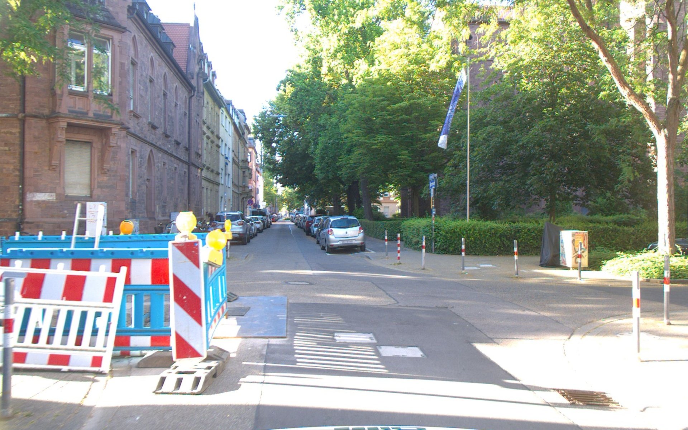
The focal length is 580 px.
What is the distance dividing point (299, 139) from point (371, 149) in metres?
22.5

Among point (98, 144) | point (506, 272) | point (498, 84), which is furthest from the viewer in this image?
point (498, 84)

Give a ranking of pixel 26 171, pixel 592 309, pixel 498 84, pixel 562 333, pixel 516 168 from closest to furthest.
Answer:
pixel 562 333 < pixel 592 309 < pixel 26 171 < pixel 516 168 < pixel 498 84

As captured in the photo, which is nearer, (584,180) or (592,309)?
(592,309)

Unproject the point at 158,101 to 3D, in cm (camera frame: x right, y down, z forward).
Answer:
(-974, -533, 2942)

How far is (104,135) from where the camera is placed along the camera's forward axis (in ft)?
72.7

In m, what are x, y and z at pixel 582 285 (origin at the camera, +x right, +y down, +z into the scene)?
(5.59, 1.70, 13.88)

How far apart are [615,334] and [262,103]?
5744 cm

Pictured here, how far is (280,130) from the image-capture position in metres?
60.9

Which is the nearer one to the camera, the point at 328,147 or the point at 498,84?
the point at 498,84

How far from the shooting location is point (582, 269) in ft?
56.1

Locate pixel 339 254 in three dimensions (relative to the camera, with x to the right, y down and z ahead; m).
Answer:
(-0.40, 1.65, 23.33)

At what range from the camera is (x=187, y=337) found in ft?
16.9

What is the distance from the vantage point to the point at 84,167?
71.9 ft

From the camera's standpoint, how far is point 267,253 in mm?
22904

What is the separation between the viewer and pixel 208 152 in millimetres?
49009

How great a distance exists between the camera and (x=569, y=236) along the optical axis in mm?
17371

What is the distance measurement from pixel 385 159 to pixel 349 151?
22.3 feet

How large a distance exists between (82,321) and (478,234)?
1506 centimetres

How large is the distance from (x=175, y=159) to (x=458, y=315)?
92.7 ft

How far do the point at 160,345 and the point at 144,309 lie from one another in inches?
156

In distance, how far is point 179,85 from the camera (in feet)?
115

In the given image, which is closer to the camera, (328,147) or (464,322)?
(464,322)
